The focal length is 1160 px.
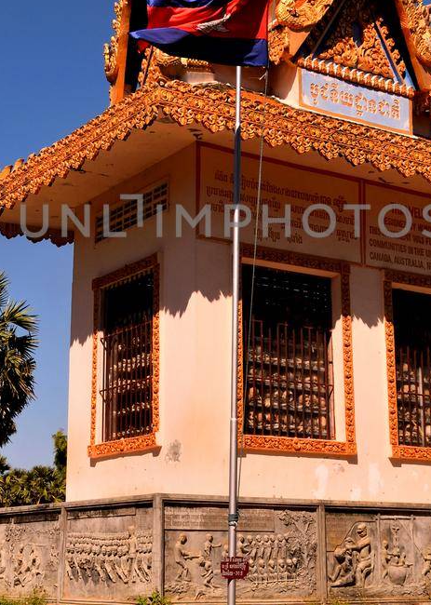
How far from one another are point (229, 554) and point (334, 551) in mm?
4469

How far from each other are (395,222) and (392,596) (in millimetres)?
5150

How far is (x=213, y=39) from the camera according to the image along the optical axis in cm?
1044

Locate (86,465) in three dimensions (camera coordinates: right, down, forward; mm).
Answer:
(-1769, 2221, 16080)

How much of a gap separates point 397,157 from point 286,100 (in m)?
1.87

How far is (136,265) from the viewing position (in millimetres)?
15451

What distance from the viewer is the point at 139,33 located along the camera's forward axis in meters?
10.7

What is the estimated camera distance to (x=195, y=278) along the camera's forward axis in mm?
14171

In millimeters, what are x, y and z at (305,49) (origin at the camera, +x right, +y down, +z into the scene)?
(1274, -3565, 16091)

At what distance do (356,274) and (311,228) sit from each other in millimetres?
969

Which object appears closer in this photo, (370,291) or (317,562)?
(317,562)

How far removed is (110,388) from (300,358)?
8.93ft

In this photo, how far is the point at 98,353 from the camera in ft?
53.3

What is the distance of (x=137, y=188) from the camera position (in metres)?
15.5

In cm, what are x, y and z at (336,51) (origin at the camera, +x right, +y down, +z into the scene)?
(175, -362, 1646)

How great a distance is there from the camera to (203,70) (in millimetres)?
14672

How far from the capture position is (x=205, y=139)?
46.5 ft

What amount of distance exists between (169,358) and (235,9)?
5.32 meters

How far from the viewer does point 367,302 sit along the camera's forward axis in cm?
1573

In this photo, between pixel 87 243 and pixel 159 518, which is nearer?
pixel 159 518
